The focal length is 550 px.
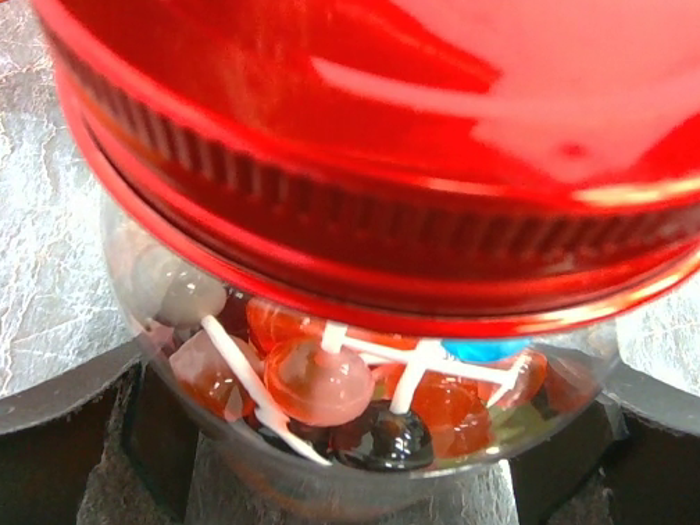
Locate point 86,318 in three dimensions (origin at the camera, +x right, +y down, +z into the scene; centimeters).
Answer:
(-7.4, 1.6, 15.6)

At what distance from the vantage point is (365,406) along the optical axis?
77mm

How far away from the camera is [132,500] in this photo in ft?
0.295

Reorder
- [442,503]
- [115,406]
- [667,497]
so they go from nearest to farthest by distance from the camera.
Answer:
[667,497]
[115,406]
[442,503]

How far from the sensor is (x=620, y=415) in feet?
0.242

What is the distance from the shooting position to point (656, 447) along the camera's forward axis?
0.064 metres

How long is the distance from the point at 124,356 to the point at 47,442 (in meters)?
0.036

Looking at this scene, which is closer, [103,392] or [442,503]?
[103,392]

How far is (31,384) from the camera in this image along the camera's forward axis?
0.480ft

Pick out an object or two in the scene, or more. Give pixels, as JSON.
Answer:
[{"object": "red lid", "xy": [399, 86]}]

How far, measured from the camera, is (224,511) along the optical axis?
0.136m

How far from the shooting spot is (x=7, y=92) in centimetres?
19.2

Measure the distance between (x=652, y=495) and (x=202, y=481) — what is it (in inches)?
4.20

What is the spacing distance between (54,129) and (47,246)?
0.047 m

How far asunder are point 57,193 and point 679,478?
0.179 meters

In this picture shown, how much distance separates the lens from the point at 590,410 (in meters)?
0.082

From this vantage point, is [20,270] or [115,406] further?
[20,270]

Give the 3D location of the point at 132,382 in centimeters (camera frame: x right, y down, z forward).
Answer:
(-3.6, 2.0, 9.1)
